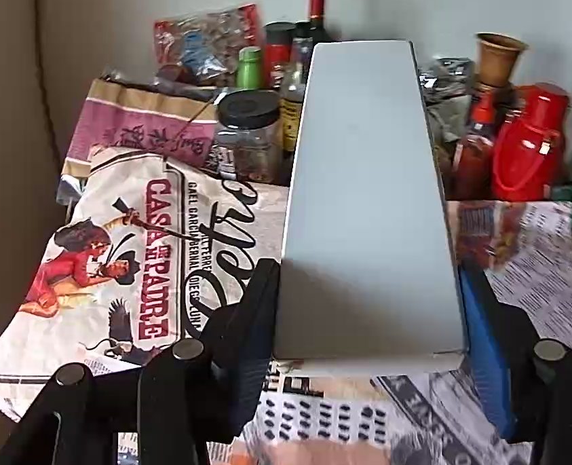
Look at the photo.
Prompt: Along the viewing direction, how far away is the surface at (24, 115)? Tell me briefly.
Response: Maybe 0.89 meters.

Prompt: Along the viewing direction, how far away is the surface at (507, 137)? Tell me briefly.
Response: Maybe 0.54 meters.

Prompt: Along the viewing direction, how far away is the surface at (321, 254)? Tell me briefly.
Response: Maybe 0.12 meters.

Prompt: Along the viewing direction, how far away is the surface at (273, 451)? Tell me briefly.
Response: Maybe 0.36 meters.

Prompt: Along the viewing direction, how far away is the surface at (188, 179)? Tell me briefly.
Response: Maybe 0.59 meters.

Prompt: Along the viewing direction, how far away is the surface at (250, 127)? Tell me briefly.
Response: Maybe 0.54 meters.

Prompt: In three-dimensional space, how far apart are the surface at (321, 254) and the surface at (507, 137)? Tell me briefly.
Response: I get 0.54 meters.

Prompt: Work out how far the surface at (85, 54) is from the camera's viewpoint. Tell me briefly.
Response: The surface at (85, 54) sits about 0.89 meters away.

